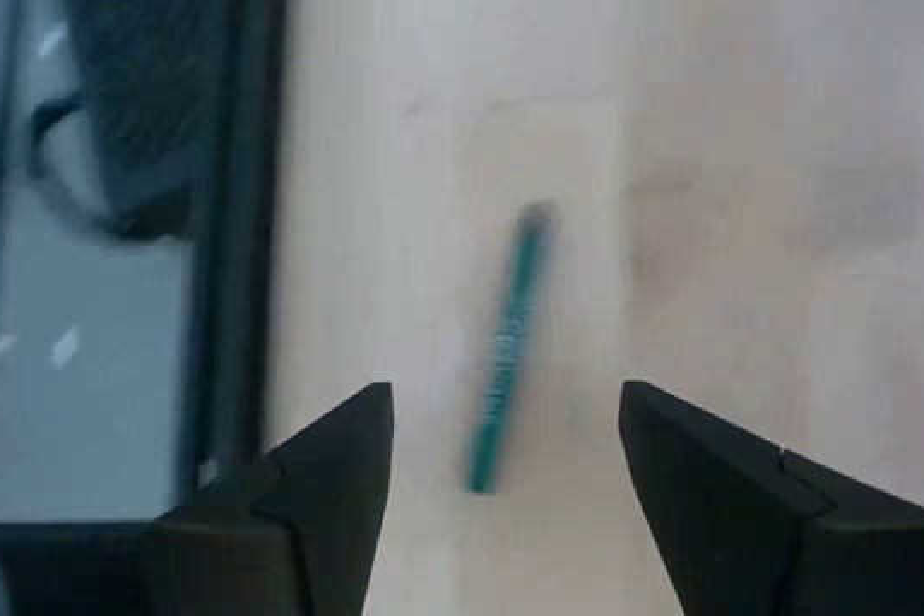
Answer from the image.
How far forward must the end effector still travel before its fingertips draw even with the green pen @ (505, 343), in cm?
6.7 cm ahead.

